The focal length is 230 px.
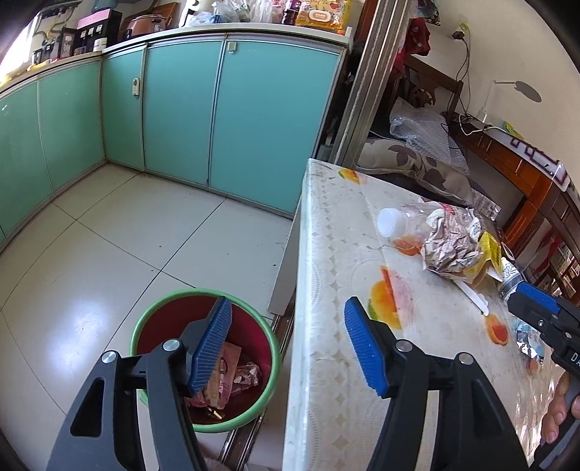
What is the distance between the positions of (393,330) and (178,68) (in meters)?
1.035

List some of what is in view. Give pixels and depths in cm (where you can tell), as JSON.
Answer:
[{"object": "table", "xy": [325, 255], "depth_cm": 20.4}, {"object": "white cap", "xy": [390, 222], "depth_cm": 21.9}, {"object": "wooden shelf", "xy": [528, 181]}]

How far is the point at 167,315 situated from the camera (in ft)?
1.120

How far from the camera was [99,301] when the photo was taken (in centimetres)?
49.1

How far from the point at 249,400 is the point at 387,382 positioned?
440 millimetres

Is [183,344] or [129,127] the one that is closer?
[183,344]

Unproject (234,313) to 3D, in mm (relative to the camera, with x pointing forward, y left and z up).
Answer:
(384, 101, -139)

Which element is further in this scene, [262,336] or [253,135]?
[253,135]

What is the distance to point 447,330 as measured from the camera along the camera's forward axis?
16.6cm

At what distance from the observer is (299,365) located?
0.132 m

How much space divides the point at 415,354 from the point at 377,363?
0.015 meters

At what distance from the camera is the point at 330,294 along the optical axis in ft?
0.564

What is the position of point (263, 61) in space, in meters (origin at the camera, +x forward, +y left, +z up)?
(0.595, 0.086, 0.585)

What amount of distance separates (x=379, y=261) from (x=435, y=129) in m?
0.772

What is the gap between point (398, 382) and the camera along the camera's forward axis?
0.190 ft

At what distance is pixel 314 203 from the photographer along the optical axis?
0.265 meters

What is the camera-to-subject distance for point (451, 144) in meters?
0.657

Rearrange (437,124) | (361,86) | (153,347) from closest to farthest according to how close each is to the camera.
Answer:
1. (153,347)
2. (361,86)
3. (437,124)
